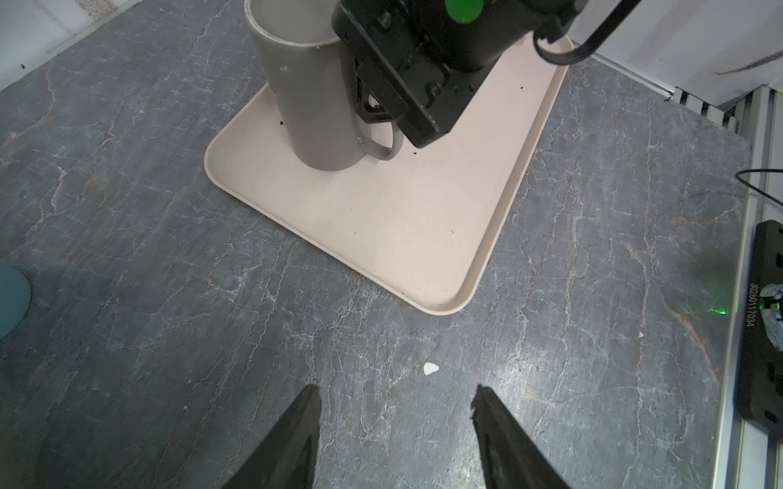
**teleop check: sideways distance from claw to the handle seen at x=381, y=150?**
15 millimetres left

**Would a move to the left bring the gripper in line with the beige tray seen at x=423, y=236?**
no

**The upturned grey mug seen at x=309, y=106 — how much sideways and how much up or down to line up?**
63 millimetres left, 81 millimetres up

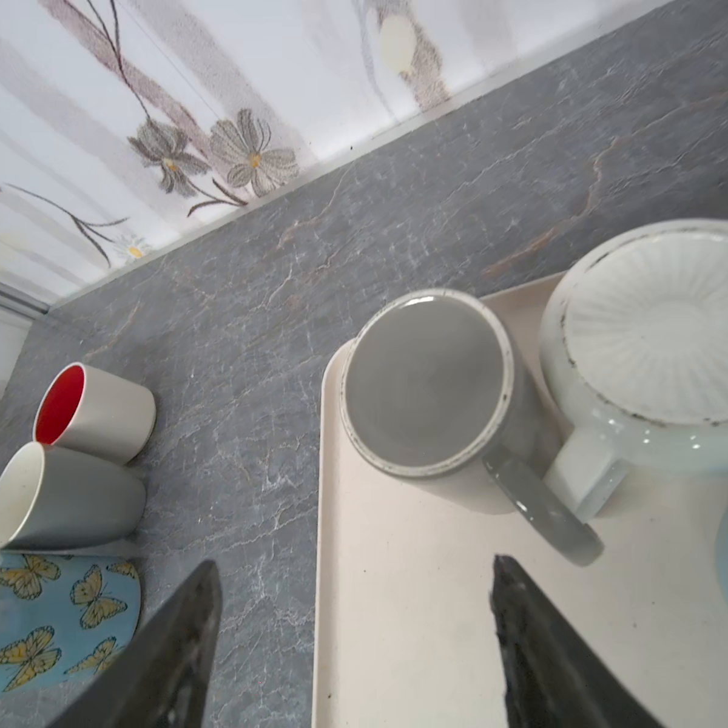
**teleop check: sideways distance from claw to the tray seen at x=387, y=630?**
22 millimetres right

**Would a move to the left bring the gripper in line with the grey mug seen at x=426, y=378?**
no

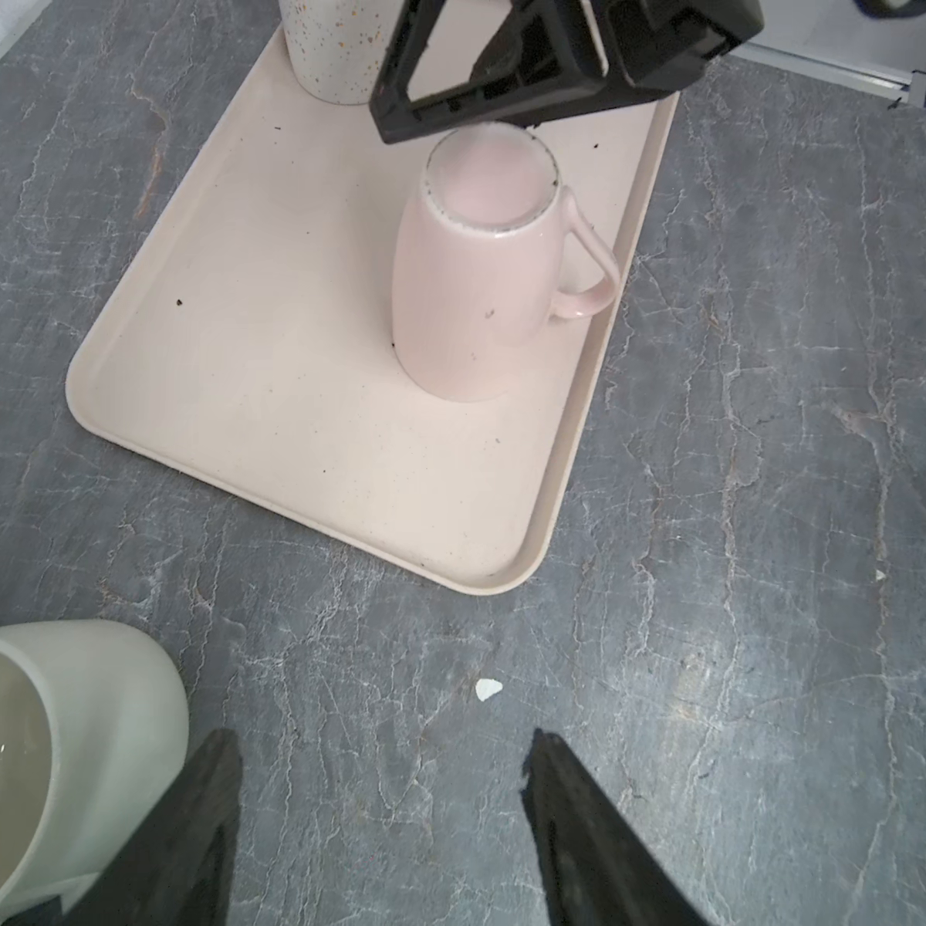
**teleop check: sideways distance from claw to the pale pink ceramic mug seen at x=473, y=288?**
37 millimetres right

**Would a move to the left bring the gripper in line with the white speckled mug seen at x=328, y=49?**
yes

